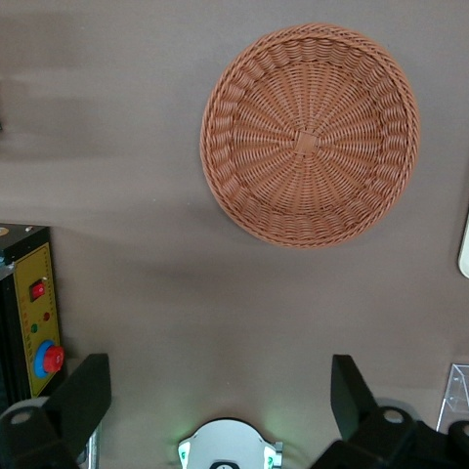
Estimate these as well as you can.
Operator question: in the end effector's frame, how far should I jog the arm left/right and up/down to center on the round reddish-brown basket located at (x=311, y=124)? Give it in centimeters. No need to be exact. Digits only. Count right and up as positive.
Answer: 10, 15
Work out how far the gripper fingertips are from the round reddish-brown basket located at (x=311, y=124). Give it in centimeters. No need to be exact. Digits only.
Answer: 45
